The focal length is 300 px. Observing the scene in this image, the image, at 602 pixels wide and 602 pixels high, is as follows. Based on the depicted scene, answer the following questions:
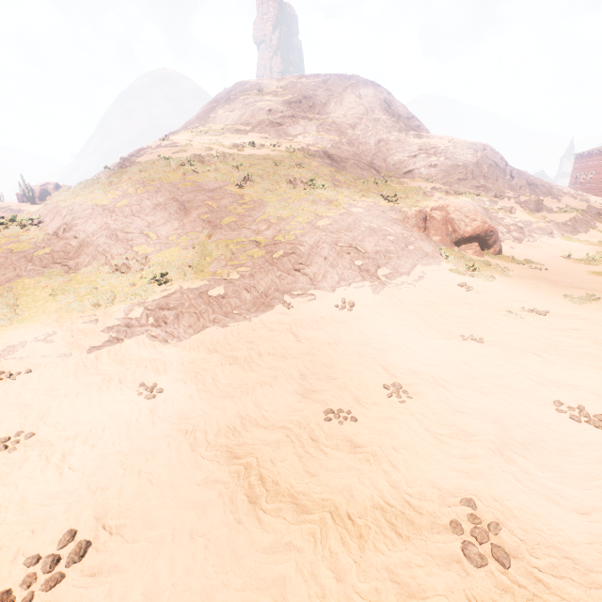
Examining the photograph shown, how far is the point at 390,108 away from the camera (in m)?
44.2

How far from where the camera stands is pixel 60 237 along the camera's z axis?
11.4 meters

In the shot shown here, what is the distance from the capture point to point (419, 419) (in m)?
5.52

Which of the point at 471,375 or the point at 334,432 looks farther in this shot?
the point at 471,375

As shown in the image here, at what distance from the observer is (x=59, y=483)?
4.34 meters

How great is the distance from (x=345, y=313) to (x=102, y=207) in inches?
427

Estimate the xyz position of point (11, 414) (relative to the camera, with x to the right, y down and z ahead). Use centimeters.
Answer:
(-541, 212, 562)

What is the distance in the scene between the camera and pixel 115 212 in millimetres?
12328

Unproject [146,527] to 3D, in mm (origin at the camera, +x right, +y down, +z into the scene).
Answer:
(-1948, 2848, 3789)

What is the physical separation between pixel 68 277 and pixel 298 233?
8378 millimetres

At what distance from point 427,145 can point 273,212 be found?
3086 centimetres

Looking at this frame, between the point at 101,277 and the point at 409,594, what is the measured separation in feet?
36.4

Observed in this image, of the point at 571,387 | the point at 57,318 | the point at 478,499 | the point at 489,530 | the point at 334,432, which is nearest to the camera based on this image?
the point at 489,530

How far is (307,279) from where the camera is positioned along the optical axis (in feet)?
37.8

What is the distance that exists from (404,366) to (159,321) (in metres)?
6.83

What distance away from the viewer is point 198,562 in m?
3.39

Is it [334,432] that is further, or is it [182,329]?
[182,329]

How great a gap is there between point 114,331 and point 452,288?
11963 millimetres

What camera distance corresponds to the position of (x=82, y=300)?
885cm

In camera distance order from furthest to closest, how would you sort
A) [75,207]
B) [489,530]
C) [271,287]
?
1. [75,207]
2. [271,287]
3. [489,530]

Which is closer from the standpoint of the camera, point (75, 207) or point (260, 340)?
point (260, 340)

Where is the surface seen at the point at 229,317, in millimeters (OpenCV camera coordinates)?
(-2247, 521, 9523)

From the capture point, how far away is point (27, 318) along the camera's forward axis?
26.9 feet
